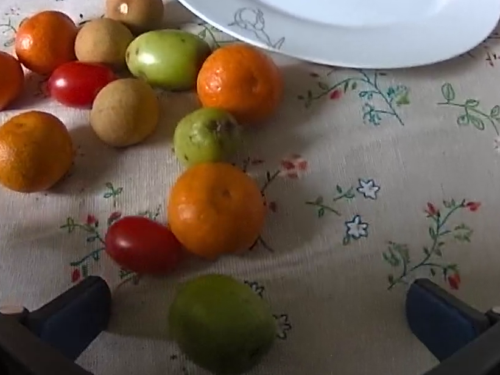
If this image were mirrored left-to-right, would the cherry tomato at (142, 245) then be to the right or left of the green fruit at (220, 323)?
Right

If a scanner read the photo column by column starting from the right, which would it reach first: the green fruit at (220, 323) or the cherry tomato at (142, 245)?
The green fruit

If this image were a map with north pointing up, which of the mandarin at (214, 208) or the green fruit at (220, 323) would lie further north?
The mandarin

